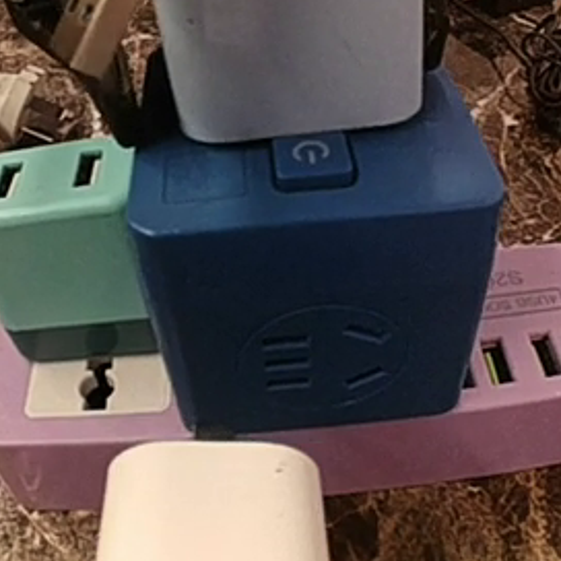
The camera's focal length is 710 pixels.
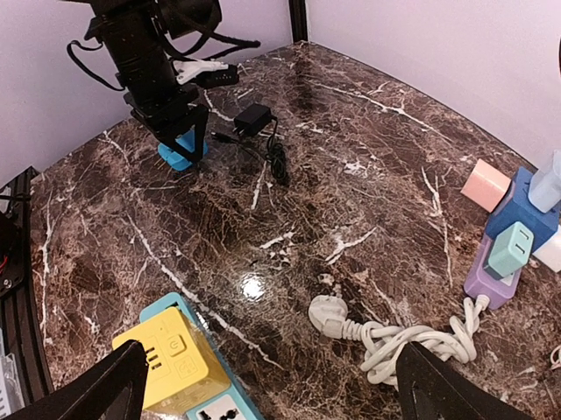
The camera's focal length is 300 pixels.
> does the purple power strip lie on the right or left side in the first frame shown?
right
